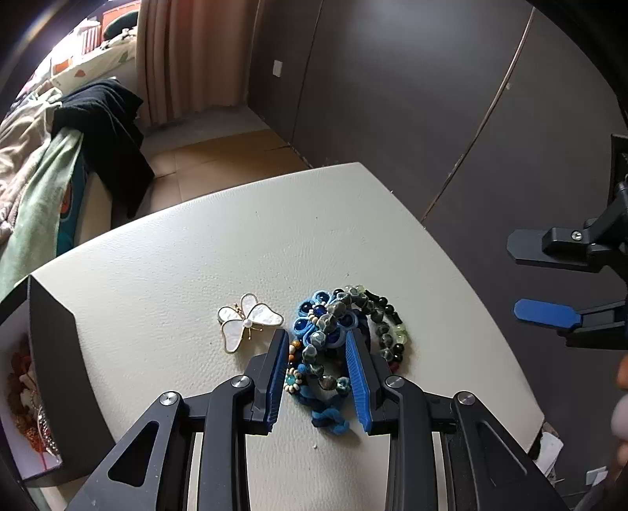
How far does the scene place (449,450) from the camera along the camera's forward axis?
0.05m

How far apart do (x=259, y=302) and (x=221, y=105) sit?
158.1 centimetres

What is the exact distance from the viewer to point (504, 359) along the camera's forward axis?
6.24 inches

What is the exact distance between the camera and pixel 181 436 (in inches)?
2.15

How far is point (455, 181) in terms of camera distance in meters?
0.47

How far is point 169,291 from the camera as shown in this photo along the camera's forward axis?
0.14 meters

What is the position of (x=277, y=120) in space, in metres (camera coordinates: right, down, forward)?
(-0.197, -0.787, 1.059)

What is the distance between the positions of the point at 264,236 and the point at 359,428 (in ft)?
0.50

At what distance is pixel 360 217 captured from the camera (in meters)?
0.21

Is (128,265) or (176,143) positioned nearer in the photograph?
(128,265)

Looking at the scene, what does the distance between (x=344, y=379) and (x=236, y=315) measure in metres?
0.08

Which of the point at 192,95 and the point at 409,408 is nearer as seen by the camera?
the point at 409,408

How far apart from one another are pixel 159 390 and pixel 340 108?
87.3 cm

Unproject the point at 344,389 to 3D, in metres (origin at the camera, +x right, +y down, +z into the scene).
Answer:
(0.015, 0.063, 0.121)

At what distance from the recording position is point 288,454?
10.8 cm

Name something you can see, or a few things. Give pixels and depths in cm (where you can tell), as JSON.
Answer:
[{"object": "green sheet", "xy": [39, 197]}, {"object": "white butterfly brooch", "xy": [249, 322], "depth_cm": 14.0}, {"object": "open dark box", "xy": [51, 354]}, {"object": "white table", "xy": [236, 244], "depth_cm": 17.5}, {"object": "dark wall panel", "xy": [432, 98], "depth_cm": 41.6}]

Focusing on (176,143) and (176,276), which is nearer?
(176,276)

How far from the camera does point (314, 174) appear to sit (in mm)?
237
